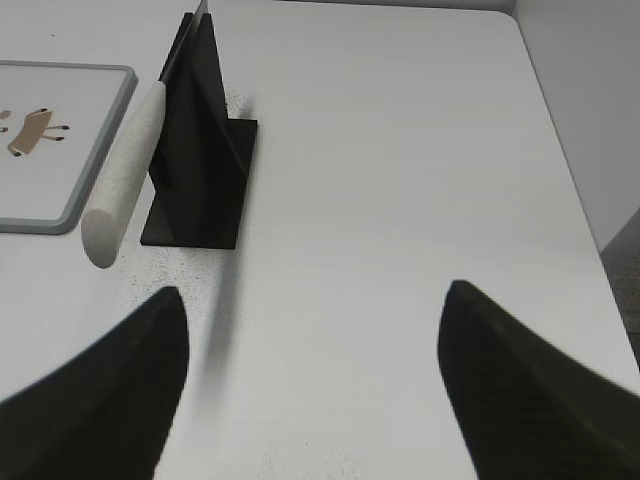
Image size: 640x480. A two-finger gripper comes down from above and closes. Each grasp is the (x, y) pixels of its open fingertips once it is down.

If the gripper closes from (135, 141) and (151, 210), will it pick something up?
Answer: No

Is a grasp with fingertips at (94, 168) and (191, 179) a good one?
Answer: Yes

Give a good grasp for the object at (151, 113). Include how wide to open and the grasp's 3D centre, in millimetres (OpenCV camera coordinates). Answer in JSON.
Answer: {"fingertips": [[99, 162], [188, 180]], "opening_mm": 57, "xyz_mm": [-108, -30, 299]}

